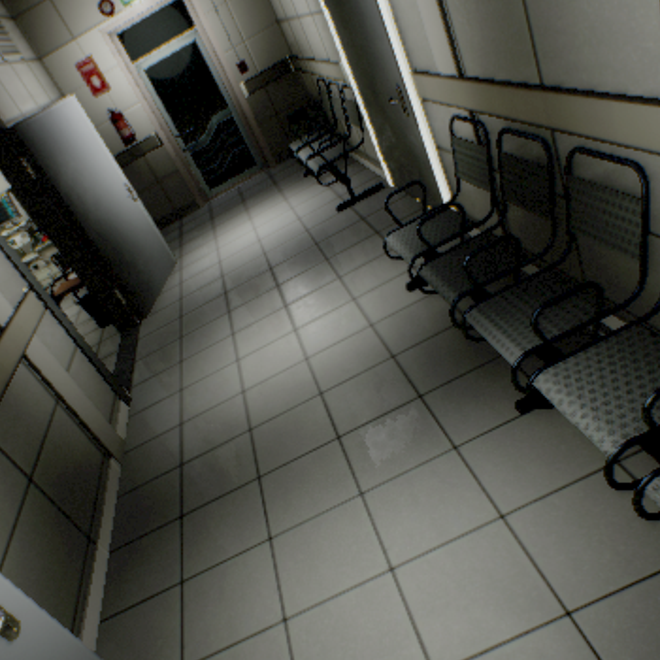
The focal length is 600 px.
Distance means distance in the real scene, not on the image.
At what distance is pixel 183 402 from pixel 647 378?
322 centimetres

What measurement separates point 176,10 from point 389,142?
4755 mm

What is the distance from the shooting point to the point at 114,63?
8618mm

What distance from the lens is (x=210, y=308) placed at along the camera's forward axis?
5.82m

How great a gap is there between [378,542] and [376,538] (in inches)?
1.0

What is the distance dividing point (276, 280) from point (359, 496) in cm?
316

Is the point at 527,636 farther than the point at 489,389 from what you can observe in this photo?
No

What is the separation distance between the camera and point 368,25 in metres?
4.68

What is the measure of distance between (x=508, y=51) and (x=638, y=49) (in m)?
0.92

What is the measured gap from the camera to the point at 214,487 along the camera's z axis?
3390 millimetres

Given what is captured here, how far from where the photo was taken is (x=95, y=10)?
329 inches

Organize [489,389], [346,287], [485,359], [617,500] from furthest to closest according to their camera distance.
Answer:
[346,287]
[485,359]
[489,389]
[617,500]

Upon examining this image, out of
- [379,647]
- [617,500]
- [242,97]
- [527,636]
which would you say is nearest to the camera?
[527,636]

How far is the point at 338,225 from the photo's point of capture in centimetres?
615

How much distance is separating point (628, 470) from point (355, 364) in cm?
184

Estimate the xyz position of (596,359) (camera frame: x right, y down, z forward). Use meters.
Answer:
(0.98, 0.12, 2.26)

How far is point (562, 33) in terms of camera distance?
8.14 ft

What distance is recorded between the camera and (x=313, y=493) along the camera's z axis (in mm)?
2992

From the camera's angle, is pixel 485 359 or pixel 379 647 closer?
pixel 379 647

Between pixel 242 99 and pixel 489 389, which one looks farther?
pixel 242 99

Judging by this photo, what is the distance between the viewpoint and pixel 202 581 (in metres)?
2.78

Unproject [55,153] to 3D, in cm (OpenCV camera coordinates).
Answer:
(-260, -162, 588)

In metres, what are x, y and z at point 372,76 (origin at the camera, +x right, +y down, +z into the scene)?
(0.33, -1.99, 5.21)
